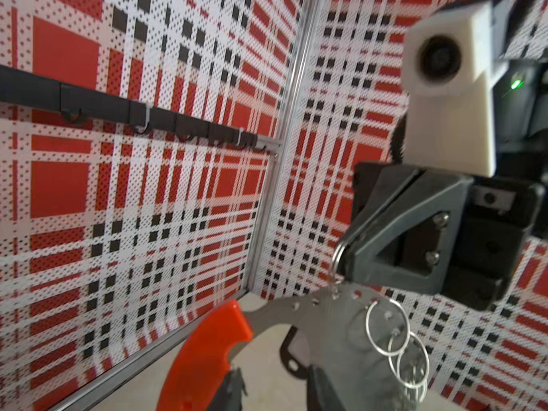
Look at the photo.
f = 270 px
Lining my fingers up with the red segment @ (x=59, y=197) takes a sideways move of 28.3cm left.
Counting only the direction the gripper points, the red segment @ (x=59, y=197) is ahead of the jaw tips by 28.3cm.
